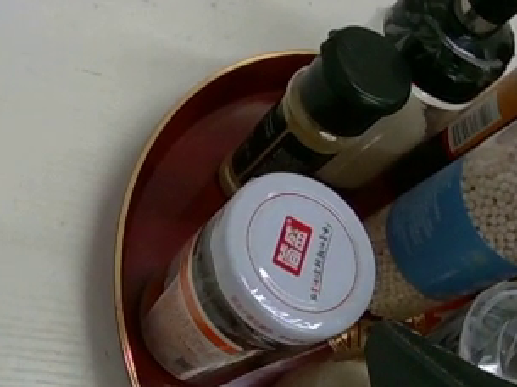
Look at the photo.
Input: How far away does the white-capped jar located at (278,270) sit from the point where this was shot? (in cm)
Output: It's roughly 22.3 centimeters from the lens.
Input: Would a ruler show the white-capped jar located at (278,270) as wider than 3.3 centimeters?
Output: Yep
Input: How long would the white-capped jar located at (278,270) be if I held it up to a ruler? (in cm)
Output: Around 8.5 centimeters, longest side.
